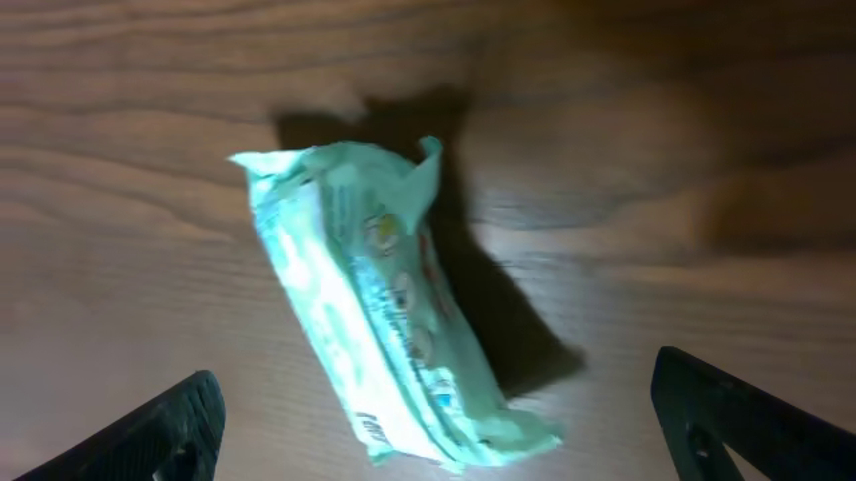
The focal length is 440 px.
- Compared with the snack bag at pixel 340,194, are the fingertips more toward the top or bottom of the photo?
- The fingertips are nearer the bottom of the photo than the snack bag at pixel 340,194.
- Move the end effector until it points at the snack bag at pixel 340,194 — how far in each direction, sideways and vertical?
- 22 mm to the left and 35 mm up should do it.
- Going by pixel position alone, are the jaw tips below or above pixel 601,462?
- In the picture, the jaw tips are above pixel 601,462.
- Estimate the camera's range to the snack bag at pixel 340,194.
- The camera is 113 mm from the snack bag at pixel 340,194.
